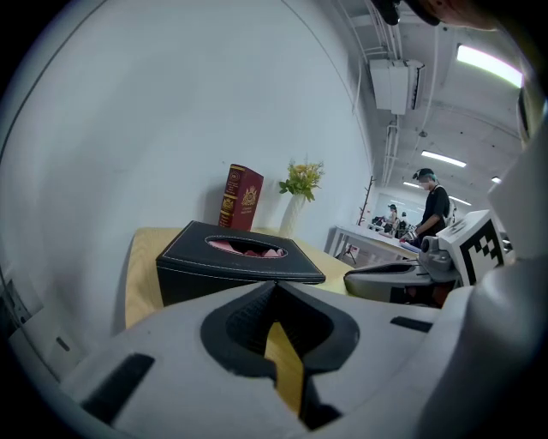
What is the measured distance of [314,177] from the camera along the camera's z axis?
0.465m

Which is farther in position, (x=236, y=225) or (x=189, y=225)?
(x=236, y=225)

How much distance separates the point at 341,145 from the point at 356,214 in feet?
6.582

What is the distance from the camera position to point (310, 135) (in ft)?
2.193

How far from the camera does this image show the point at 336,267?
416 millimetres

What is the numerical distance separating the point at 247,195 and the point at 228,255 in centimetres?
27.4

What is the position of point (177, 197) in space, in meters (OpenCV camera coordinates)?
(-0.281, -0.062, 0.325)

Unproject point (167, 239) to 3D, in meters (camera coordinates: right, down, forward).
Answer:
(-0.269, 0.053, 0.271)

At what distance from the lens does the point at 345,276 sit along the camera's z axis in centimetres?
15.3

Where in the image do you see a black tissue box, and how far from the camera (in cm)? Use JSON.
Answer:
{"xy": [230, 256], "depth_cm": 14.7}

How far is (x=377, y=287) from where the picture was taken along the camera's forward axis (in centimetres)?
11.1

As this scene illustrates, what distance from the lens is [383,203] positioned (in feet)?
11.945

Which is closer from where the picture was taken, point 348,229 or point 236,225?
point 236,225

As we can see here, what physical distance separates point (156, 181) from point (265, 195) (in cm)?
41.0

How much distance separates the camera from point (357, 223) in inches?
98.43

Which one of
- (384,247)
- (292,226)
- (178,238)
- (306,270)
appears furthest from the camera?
(384,247)

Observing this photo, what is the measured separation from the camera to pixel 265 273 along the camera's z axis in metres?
0.140

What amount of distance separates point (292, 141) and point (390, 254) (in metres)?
1.510
